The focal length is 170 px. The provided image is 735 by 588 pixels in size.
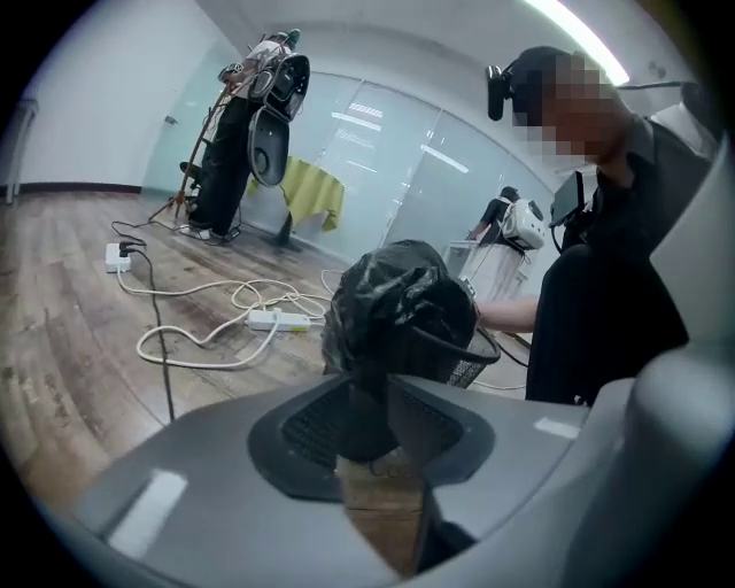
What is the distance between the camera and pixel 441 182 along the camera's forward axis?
6.028 ft

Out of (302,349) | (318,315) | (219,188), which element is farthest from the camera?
(219,188)

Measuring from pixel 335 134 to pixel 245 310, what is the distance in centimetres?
234.5

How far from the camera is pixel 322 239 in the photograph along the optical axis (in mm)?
2045

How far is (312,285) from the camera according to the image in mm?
944

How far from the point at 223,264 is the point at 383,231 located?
1.710m

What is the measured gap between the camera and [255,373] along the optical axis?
1.008ft

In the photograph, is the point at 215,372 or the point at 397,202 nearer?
the point at 215,372

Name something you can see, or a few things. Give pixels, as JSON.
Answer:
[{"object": "bag", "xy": [402, 310]}]

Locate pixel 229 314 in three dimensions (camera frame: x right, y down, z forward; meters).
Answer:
(-0.395, 0.066, 0.422)

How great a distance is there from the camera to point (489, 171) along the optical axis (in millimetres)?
1770

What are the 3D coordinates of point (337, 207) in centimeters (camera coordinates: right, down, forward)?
(-26.3, -76.3, 146.9)

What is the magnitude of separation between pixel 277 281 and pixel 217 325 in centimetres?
41.2

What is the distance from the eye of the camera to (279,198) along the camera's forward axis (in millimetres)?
1904

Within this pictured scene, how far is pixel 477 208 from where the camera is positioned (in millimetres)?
1900

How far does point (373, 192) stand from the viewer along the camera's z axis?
1.896 metres

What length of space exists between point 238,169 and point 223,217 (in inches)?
13.33
